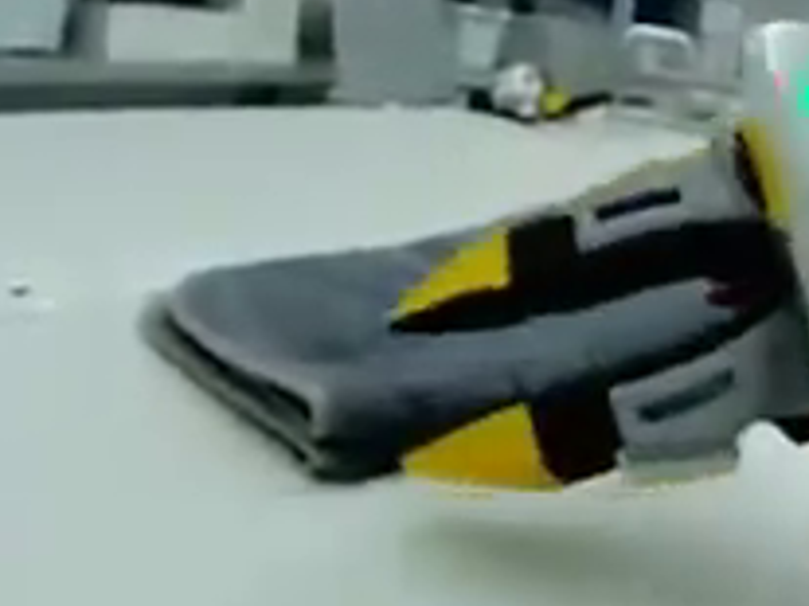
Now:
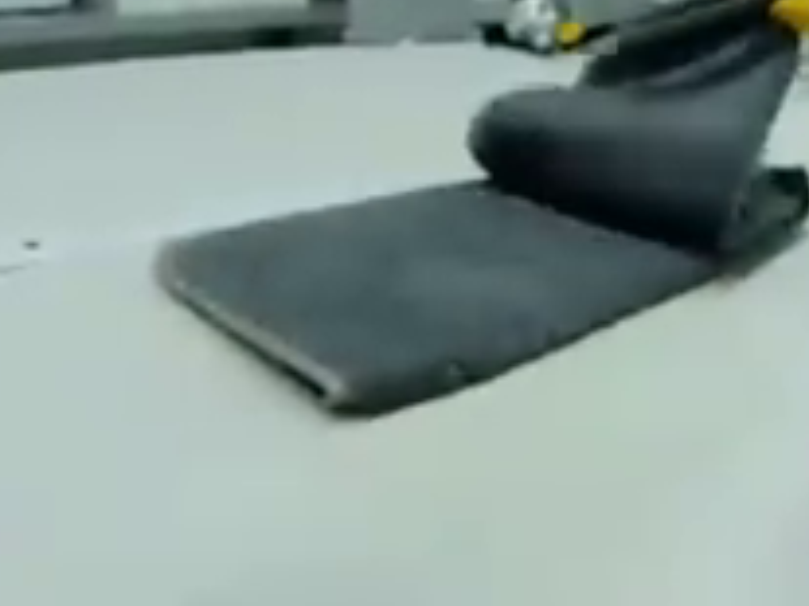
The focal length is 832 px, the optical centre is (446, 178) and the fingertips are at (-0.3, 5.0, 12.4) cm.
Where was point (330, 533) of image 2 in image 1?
[319, 580]
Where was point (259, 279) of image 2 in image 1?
[250, 329]
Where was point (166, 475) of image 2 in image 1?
[156, 516]
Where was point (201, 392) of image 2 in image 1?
[191, 437]
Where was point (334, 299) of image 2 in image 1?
[324, 351]
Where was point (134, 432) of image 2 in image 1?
[125, 472]
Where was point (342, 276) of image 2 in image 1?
[331, 329]
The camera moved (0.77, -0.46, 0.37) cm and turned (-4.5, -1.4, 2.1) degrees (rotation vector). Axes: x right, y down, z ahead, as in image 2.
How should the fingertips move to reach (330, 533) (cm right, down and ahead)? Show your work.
In image 1: (319, 580)
Lens distortion: too large to triangulate
Estimated depth ≈ 20.7 cm
Right of the camera ≈ -3.1 cm
Down from the camera ≈ 9.5 cm
Offset = (right, down, depth) - fingertips = (-3.1, 9.5, 20.7) - (-0.3, 5.0, 12.4) = (-2.8, 4.5, 8.3) cm
If I closed now, would that point be between the fingertips? no
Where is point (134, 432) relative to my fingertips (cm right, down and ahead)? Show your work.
In image 1: (125, 472)
Lens distortion: noticeable, but triangulation still works here
Corrected for the turn = (125, 472) rotated by (4.5, 1.4, -2.1) degrees = (165, 409)
Parallax in x = 165 - 134 = 31 px
Pixels from centre = 165 - 446 = -281 px
Depth = (focal length · move right - pixels from centre · move ahead) / parallax = (832 · 0.77 - (-281) · 0.37) / 31 = (640.64 - (-103.97)) / 31 = 744.61 / 31 = 24.0 cm
Right of the camera ≈ -9.8 cm
Down from the camera ≈ 8.0 cm
Offset = (right, down, depth) - fingertips = (-9.8, 8.0, 24.0) - (-0.3, 5.0, 12.4) = (-9.5, 3.0, 11.6) cm
If I closed now, would that point be between the fingertips? no
